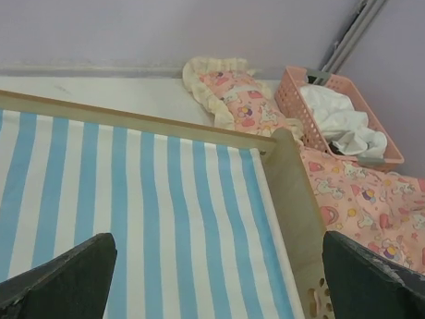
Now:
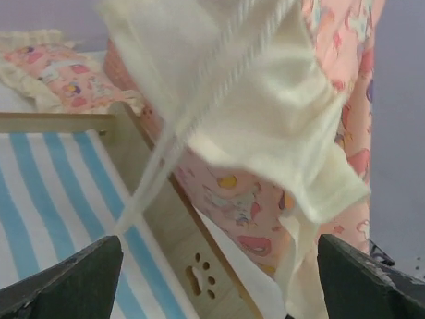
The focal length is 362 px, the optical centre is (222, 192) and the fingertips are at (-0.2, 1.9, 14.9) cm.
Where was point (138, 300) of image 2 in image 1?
[260, 304]
